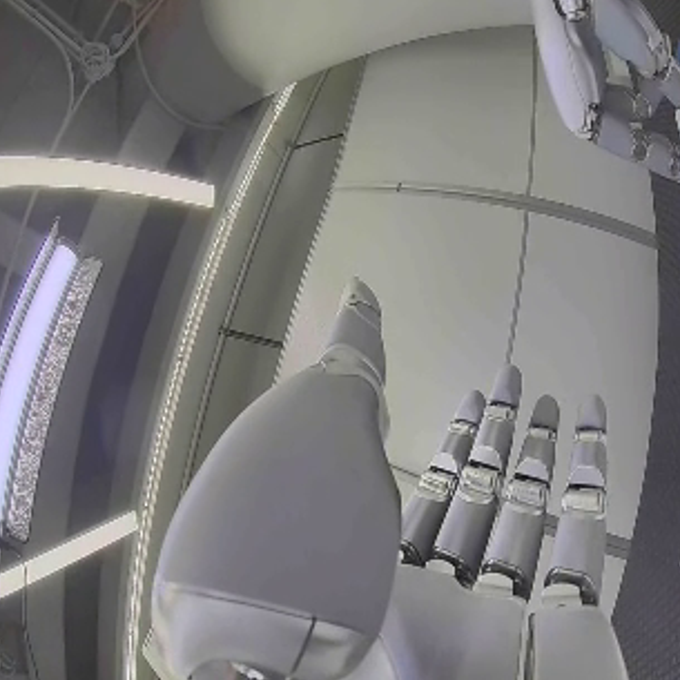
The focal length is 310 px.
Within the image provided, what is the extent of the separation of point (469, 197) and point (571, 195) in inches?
14.25

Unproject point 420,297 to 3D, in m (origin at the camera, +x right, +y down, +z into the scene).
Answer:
(0.272, -0.119, 1.025)

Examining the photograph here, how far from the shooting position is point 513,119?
95.5 cm

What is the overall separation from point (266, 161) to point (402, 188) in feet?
4.09

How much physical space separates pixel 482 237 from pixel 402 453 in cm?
64.1

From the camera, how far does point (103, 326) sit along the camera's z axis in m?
1.67

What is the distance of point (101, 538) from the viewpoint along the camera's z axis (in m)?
1.15

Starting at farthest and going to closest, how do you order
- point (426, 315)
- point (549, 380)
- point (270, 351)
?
point (270, 351)
point (426, 315)
point (549, 380)

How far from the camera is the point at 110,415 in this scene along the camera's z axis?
1.70m

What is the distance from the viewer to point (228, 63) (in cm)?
144.2

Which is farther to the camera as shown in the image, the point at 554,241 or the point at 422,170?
the point at 422,170

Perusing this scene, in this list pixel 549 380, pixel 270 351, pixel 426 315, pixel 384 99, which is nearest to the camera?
pixel 549 380

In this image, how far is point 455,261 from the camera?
0.98 metres

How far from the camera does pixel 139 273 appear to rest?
72.88 inches

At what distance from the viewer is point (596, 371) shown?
69.4 centimetres

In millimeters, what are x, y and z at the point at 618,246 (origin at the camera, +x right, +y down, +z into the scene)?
(865, -270, 707)

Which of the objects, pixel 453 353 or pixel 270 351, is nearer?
pixel 453 353

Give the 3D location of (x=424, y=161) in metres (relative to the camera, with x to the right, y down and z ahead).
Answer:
(0.322, -0.572, 1.122)

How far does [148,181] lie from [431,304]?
129.7cm

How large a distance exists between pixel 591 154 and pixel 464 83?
1.891 ft

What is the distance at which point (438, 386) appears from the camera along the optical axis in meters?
0.93

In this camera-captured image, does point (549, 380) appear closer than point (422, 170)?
Yes

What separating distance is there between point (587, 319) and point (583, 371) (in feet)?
0.42
